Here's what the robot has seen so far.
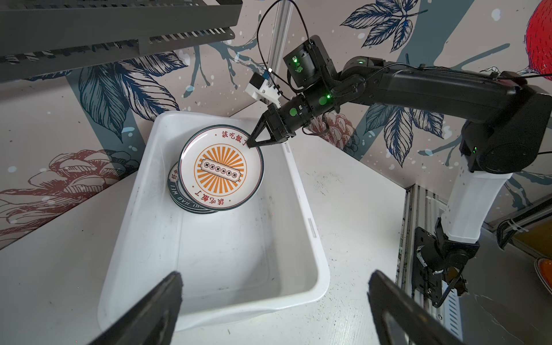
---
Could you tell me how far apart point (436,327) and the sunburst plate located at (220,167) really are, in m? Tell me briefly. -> Estimated: 0.407 m.
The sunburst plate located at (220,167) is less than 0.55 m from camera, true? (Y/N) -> Y
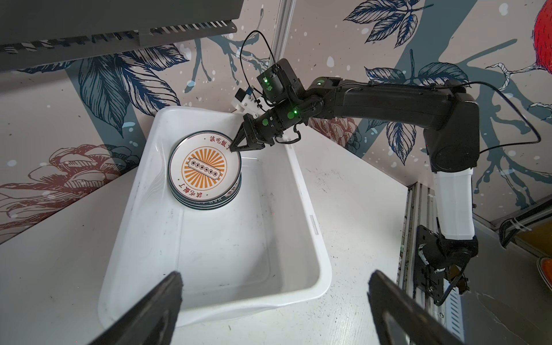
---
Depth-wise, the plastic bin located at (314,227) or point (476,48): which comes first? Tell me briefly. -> Closer: the plastic bin located at (314,227)
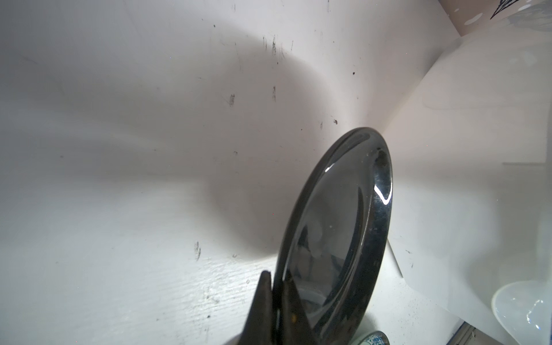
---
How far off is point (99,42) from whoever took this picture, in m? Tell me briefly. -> About 0.105 m.
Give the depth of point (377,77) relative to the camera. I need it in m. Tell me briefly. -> It's roughly 0.255 m from the lens.
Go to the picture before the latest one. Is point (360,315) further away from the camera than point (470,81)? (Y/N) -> N
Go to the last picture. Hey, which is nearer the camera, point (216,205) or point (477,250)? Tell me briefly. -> Closer: point (216,205)
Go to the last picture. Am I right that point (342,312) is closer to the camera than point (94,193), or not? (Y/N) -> N
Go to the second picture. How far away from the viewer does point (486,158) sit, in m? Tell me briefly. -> Around 0.606 m.
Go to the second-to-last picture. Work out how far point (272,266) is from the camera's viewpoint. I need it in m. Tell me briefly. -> Roughly 0.439 m from the viewpoint.
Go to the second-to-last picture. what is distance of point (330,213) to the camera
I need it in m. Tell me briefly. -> Maybe 0.570 m.
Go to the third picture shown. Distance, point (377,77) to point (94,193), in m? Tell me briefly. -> It's about 0.304 m.
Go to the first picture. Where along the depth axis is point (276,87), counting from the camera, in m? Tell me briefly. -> I'd estimate 0.421 m.
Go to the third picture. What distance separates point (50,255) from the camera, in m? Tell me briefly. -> 0.099 m.
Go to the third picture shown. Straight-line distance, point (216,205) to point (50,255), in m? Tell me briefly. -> Just about 0.086 m.
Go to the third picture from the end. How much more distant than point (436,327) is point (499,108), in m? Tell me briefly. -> Estimated 0.218 m.
